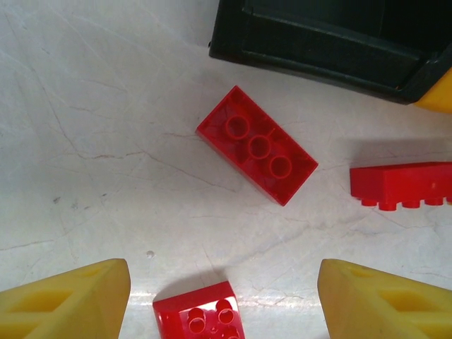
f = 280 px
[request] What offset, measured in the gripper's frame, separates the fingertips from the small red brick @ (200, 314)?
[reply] 12mm to the left, 62mm down and 31mm forward.
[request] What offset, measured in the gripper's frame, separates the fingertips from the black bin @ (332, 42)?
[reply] 53mm to the right, 69mm up and 80mm forward.
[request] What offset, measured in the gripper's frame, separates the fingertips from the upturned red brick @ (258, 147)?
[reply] 19mm to the right, 17mm up and 75mm forward.
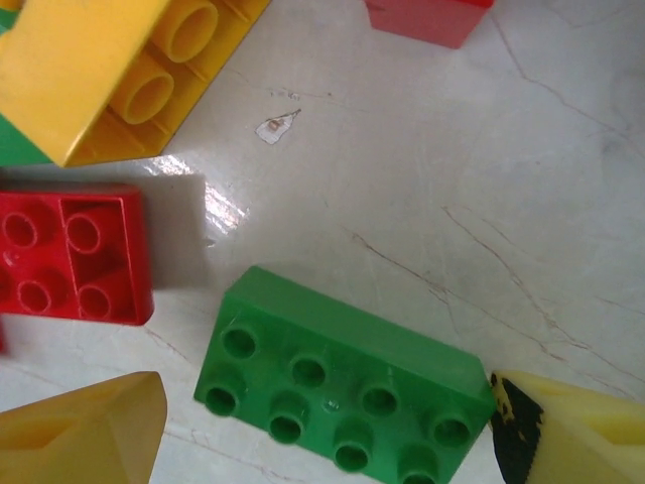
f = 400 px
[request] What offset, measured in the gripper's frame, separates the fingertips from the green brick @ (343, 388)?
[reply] 4mm to the right, 5mm up and 4mm back.
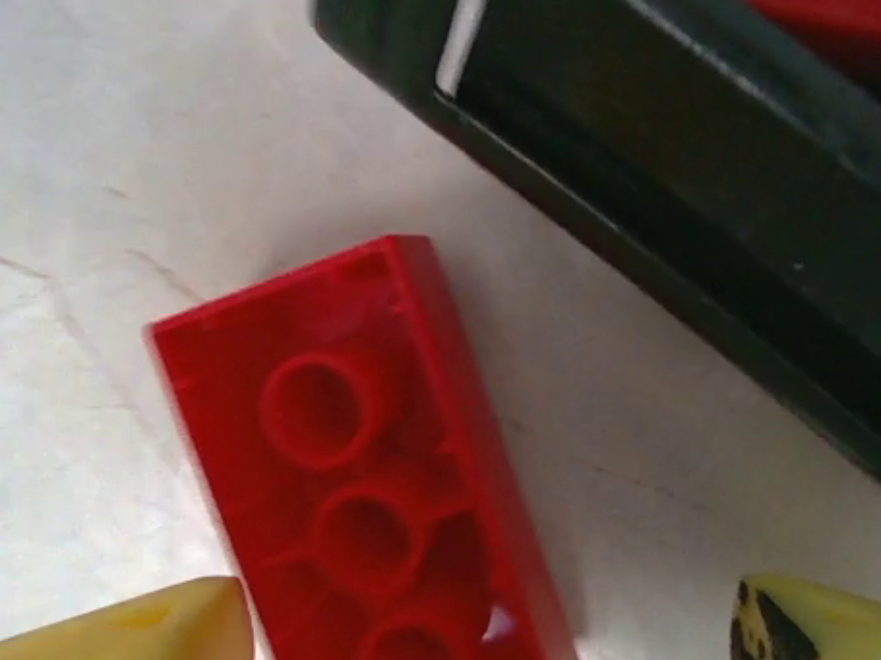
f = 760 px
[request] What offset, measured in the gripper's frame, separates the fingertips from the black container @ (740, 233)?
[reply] 19mm to the right, 53mm up and 10mm back.
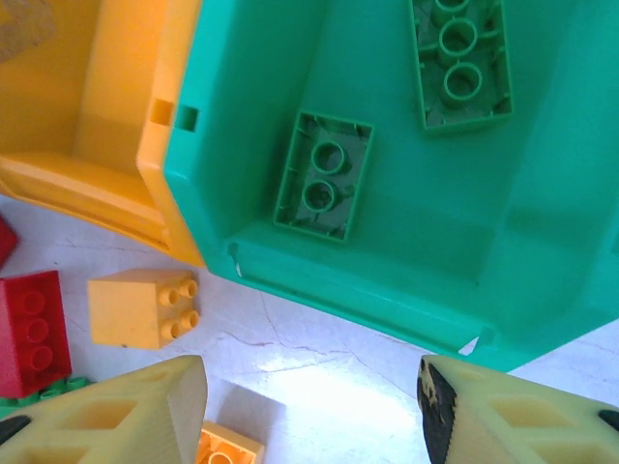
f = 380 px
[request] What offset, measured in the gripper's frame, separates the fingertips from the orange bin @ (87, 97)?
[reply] 120mm to the left, 49mm up and 146mm forward.
